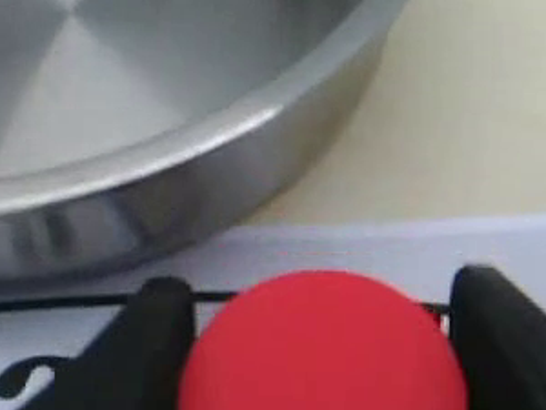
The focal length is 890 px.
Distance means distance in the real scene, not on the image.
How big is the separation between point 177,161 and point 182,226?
30mm

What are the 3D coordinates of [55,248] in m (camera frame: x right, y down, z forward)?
(-0.037, 0.007, 0.156)

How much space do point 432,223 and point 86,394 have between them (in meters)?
0.110

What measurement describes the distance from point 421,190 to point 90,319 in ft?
0.238

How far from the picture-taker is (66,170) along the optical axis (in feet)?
0.460

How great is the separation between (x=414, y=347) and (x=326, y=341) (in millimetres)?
10

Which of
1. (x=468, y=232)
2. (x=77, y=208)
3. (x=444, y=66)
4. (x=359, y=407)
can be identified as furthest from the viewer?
(x=444, y=66)

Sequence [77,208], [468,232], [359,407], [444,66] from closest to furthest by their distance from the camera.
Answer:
[359,407] < [77,208] < [468,232] < [444,66]

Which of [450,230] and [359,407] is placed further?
[450,230]

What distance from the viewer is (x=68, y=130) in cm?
20.6

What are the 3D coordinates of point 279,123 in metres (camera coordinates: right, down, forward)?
(0.001, -0.014, 0.150)

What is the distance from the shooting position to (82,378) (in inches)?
3.59

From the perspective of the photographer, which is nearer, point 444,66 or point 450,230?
point 450,230

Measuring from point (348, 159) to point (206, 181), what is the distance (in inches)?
1.96

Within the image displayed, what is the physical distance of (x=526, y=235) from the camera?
0.595 feet

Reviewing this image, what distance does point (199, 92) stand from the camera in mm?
210

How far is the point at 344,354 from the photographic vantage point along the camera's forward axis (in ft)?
0.352

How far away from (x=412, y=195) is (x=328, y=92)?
0.041 meters

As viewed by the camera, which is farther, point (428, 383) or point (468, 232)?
point (468, 232)

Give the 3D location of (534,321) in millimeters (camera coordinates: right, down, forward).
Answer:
(29, 13, 99)

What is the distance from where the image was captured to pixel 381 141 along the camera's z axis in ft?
0.648

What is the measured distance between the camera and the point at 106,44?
0.221m

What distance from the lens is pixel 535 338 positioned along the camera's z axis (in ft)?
0.314
